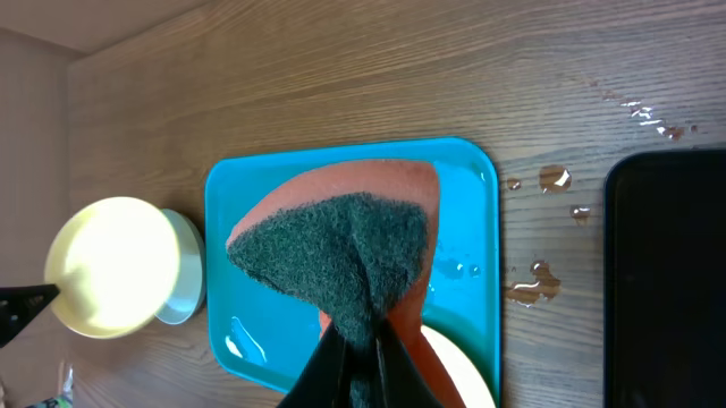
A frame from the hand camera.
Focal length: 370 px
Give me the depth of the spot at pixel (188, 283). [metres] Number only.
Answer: 0.553
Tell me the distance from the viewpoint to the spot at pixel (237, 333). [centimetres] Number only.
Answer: 52.8
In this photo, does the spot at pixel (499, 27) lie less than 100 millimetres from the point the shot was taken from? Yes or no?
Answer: No
